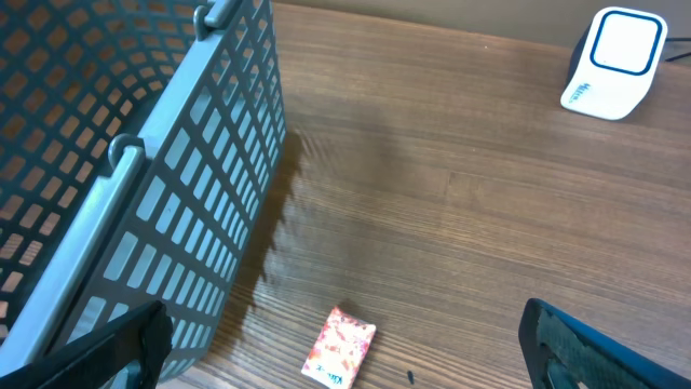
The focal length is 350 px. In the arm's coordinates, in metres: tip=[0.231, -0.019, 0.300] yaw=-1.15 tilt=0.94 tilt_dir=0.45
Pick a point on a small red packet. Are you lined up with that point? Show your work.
Small red packet: pixel (341, 345)
Going straight down, the gripper lands at: (356, 361)
Error right in the image ≈ -0.014 m
Error up in the image ≈ 0.015 m
Image right, in the arm's axes = (cos(yaw), sin(yaw)) = (cos(-1.15), sin(-1.15)) = (0.408, -0.913)
Image up, in the arm's axes = (-sin(yaw), cos(yaw)) = (0.913, 0.408)
Move = error right × image right + error up × image up = -0.014 × (0.408, -0.913) + 0.015 × (0.913, 0.408) = (0.008, 0.019) m
New position = tip + move = (0.231, -0.019) + (0.008, 0.019) = (0.239, 0.000) m
Distance to move = √(0.008² + 0.019²) = 0.021 m
Lined up (within 0.02 m)? 0.021 ≥ 0.02, so no
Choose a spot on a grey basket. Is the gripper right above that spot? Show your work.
Grey basket: pixel (166, 182)
Going straight down, the gripper lands at: (356, 361)
Error right in the image ≈ -0.113 m
Error up in the image ≈ 0.092 m
Image right, in the arm's axes = (cos(yaw), sin(yaw)) = (cos(-1.15), sin(-1.15)) = (0.408, -0.913)
Image up, in the arm's axes = (-sin(yaw), cos(yaw)) = (0.913, 0.408)
Move = error right × image right + error up × image up = -0.113 × (0.408, -0.913) + 0.092 × (0.913, 0.408) = (0.038, 0.141) m
New position = tip + move = (0.231, -0.019) + (0.038, 0.141) = (0.269, 0.122) m
Distance to move = √(0.038² + 0.141²) = 0.146 m
Lined up (within 0.02 m)? 0.146 ≥ 0.02, so no
